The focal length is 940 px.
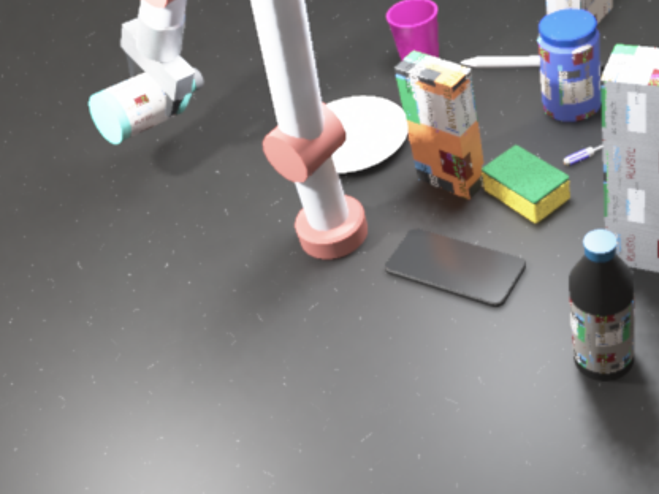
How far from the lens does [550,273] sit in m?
1.08

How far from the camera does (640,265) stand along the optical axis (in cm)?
104.5

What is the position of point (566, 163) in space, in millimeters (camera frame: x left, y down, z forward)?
(-307, -108, 1189)

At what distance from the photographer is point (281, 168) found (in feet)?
3.60

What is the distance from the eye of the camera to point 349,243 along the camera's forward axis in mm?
1158

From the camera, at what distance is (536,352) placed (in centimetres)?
100.4

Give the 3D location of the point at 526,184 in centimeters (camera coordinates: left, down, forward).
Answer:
(-24.3, -7.7, 113.5)

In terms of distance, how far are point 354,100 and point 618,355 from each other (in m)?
0.60

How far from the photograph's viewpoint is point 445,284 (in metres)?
1.09

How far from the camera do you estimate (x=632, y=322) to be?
0.91 metres

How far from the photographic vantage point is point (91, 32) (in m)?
1.71
